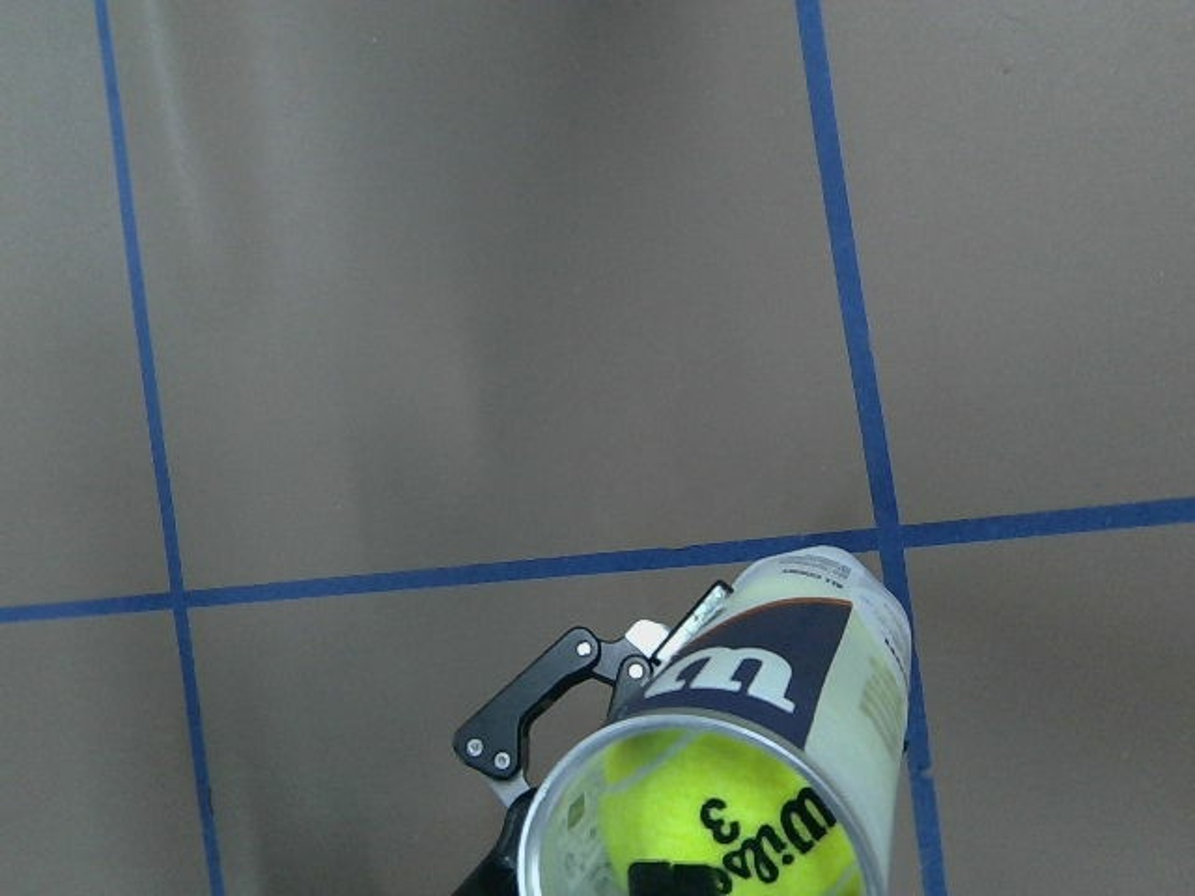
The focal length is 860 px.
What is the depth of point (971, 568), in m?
0.37
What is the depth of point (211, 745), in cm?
50.6
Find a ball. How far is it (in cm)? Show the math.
Pixel: (702, 803)
Edge pixels: (598, 812), (831, 812)
Span in pixels = 831 - 598 = 233 px
Real span ≈ 5.1 cm
Depth = focal length · real span / span in pixels = 860 · 5.1 / 233 = 18.8 cm
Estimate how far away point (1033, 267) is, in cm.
35.4
